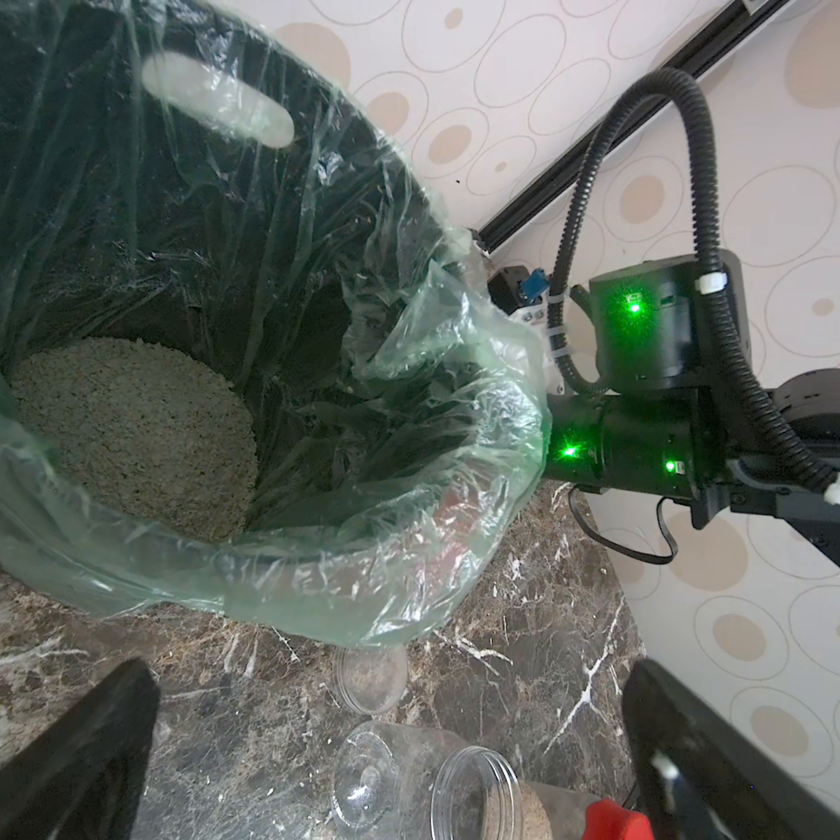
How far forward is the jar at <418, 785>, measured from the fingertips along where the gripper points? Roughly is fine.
Roughly 6 in.
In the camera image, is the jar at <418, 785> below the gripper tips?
Yes.
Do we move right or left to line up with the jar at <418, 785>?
I'd say right.
